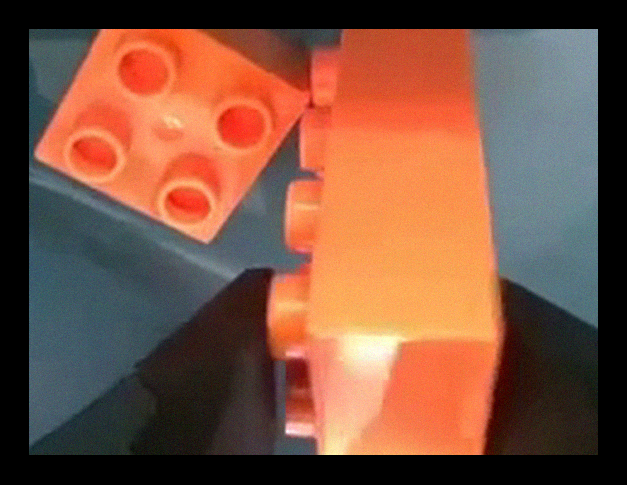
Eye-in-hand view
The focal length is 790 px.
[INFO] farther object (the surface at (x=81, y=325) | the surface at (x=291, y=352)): The surface at (x=81, y=325).
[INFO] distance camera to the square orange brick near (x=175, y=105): 0.117 m.
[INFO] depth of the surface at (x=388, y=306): 0.081 m.
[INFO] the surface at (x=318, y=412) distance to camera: 0.089 m.
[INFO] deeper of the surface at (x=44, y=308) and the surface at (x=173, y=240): The surface at (x=173, y=240).
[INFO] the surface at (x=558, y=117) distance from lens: 0.150 m.
